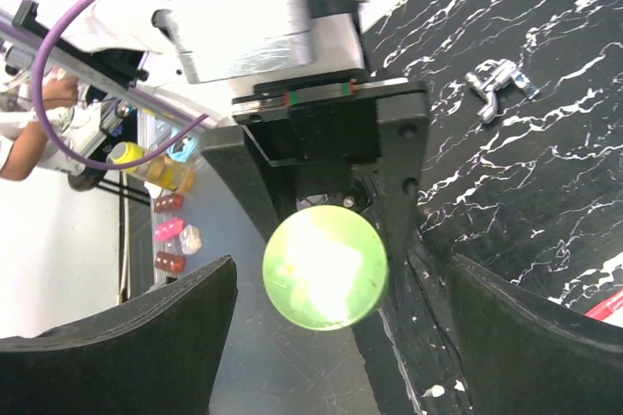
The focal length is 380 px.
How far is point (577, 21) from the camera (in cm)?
49.7
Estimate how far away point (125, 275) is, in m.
2.51
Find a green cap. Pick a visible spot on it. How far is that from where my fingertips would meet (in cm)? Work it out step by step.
Where the fingertips would meet: at (341, 259), depth ≈ 14.9 cm
Green cap: at (325, 264), depth ≈ 14.6 cm
Ahead = object depth - fingertip depth = 14.6 - 14.9 = -0.3 cm
Right of the fingertips ≈ -0.6 cm
Down from the fingertips ≈ 0.2 cm
Straight-line distance = √(ahead² + right² + down²) = √((-0.3)² + (-0.6)² + 0.2²) = 0.7 cm
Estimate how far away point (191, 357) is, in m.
0.10
